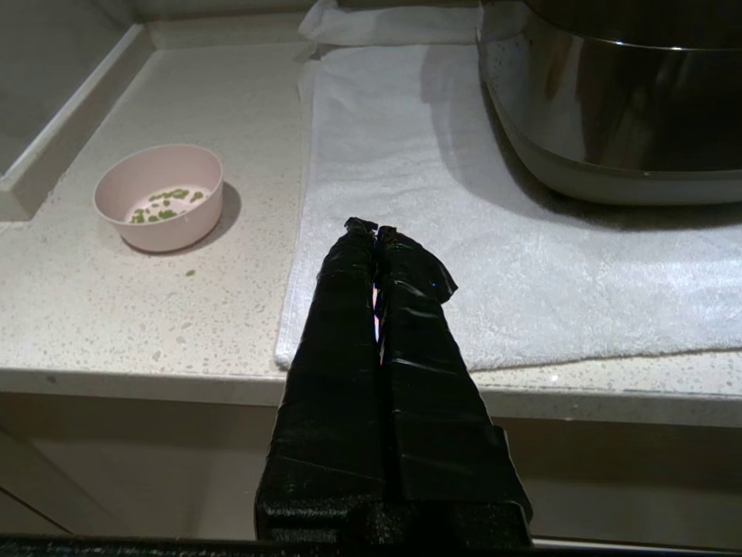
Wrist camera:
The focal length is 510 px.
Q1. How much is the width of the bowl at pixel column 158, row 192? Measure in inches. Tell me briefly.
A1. Edge to edge, the bowl at pixel column 158, row 192 spans 4.8 in.

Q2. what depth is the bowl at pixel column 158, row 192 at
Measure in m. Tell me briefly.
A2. The camera is separated from the bowl at pixel column 158, row 192 by 0.520 m.

